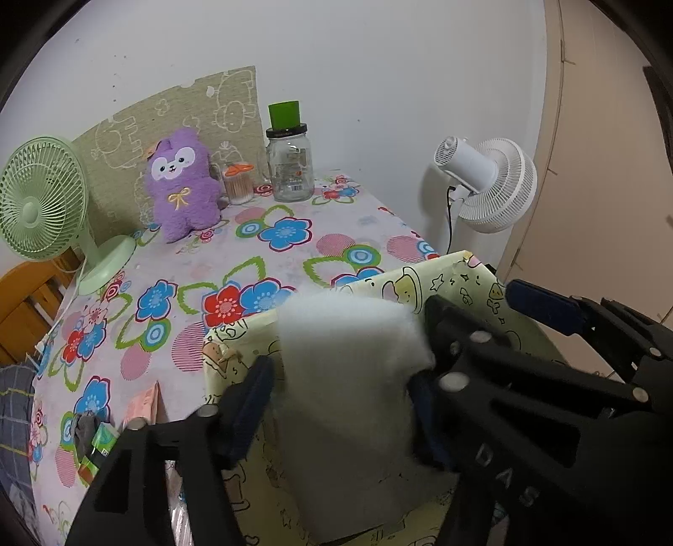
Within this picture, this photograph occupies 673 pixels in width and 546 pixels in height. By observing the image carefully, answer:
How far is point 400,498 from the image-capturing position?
0.140 m

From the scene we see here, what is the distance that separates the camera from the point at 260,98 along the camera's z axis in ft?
1.339

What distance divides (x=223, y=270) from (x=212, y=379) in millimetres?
248

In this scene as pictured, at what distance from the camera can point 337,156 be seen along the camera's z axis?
0.573 metres

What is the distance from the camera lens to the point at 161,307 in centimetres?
29.0

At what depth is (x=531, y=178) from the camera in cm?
45.8

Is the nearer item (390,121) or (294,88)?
(294,88)

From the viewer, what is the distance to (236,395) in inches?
3.30

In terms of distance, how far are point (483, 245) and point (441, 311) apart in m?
1.207

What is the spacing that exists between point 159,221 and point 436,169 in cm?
76.0

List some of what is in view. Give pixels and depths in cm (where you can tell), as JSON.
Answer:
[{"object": "white folded cloth", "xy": [354, 377]}, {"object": "yellow cartoon-print fabric box", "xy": [445, 272], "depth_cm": 18.1}, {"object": "small orange-capped jar", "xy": [238, 183], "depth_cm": 44.5}, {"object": "green desk fan", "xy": [38, 201]}, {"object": "purple plush toy", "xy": [181, 188], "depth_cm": 36.4}]

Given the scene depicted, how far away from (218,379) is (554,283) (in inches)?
51.01

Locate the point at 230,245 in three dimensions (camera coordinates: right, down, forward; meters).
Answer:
(-0.169, -0.074, 0.373)

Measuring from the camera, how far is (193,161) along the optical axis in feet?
1.218

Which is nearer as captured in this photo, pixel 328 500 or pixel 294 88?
pixel 328 500

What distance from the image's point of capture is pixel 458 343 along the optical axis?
0.281ft

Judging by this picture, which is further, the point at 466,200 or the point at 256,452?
the point at 466,200

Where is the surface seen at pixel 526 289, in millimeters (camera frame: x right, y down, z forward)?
(108, -2, 121)
